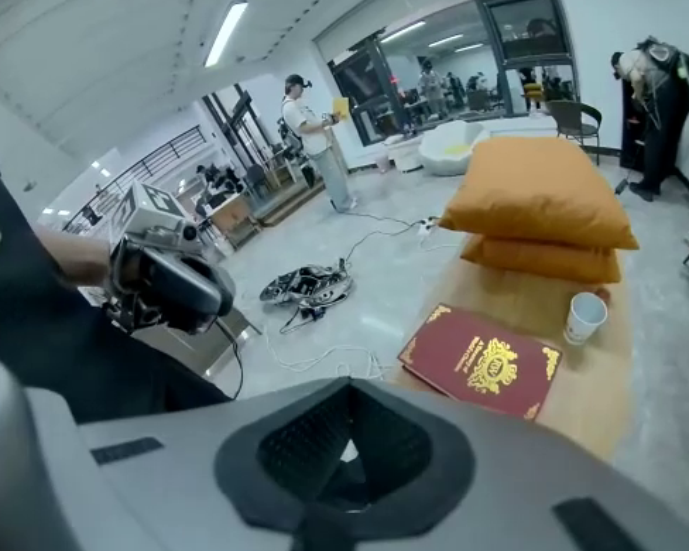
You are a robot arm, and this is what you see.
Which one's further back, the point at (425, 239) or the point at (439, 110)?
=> the point at (439, 110)
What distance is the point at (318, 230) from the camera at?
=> around 249 cm
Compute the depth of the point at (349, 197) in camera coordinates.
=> around 266 cm
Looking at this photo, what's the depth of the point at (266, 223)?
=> around 361 cm
